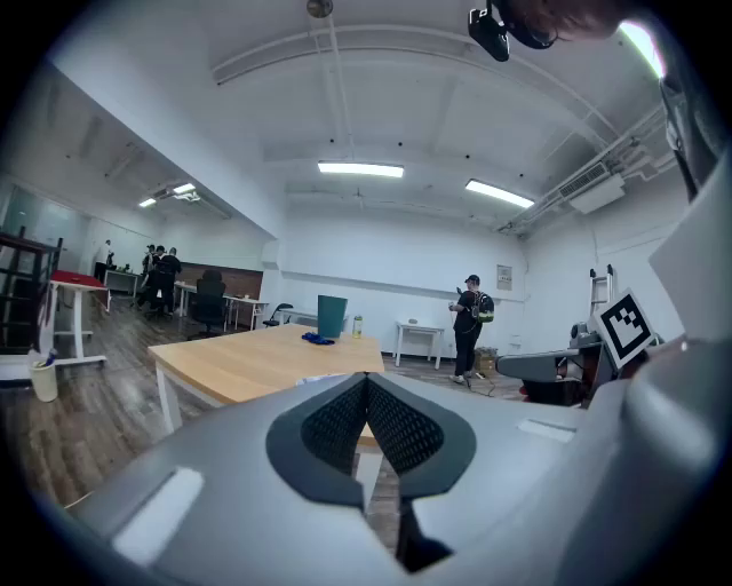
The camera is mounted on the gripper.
### what is distance of the table at (246, 365) to the camera
I need it in m.
0.47

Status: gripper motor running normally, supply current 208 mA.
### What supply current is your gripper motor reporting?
My gripper motor is reporting a supply current of 208 mA.

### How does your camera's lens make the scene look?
Wide and curved, with dark corners

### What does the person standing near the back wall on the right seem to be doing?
Standing and holding something

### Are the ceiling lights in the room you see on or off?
On

